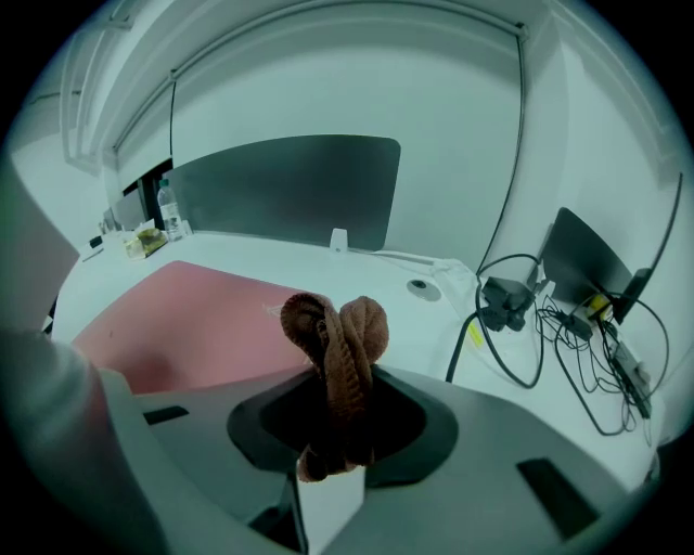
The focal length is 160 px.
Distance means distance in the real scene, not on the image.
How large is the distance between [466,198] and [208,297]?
0.760 metres

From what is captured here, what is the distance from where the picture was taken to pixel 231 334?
175 mm

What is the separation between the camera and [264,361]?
0.509 ft

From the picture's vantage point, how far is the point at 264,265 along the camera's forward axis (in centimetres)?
31.6

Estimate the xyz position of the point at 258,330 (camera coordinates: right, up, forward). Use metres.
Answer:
(-0.110, -0.062, 0.188)

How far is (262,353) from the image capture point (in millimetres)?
163

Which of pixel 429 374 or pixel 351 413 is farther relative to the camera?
pixel 429 374

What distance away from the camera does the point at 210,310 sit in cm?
20.1

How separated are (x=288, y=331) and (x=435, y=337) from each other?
0.638ft

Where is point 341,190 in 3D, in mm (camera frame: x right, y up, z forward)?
(-11, 190, 316)

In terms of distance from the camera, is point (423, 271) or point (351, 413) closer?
point (351, 413)

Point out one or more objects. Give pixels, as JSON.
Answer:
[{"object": "folded brown cloth", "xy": [336, 348]}]

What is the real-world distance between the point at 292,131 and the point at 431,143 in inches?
19.40

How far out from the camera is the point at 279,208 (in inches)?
14.34

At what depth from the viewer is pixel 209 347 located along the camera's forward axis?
15.4cm

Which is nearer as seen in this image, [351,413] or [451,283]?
[351,413]

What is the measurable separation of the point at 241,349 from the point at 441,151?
71.2 centimetres

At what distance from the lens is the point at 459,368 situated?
162 mm
